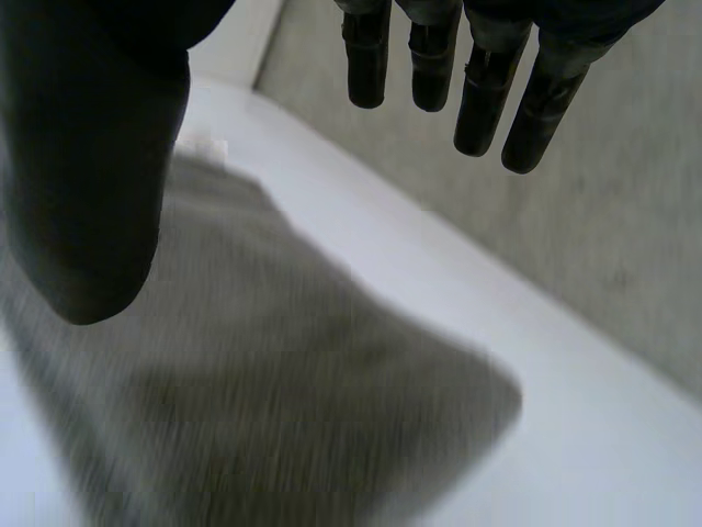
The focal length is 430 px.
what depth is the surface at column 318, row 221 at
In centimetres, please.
47.1
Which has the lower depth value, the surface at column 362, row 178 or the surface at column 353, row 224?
surface at column 353, row 224
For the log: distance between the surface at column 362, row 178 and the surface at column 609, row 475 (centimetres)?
51.9
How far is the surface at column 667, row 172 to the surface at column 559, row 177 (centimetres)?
11.9
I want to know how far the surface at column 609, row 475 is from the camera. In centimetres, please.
30.2
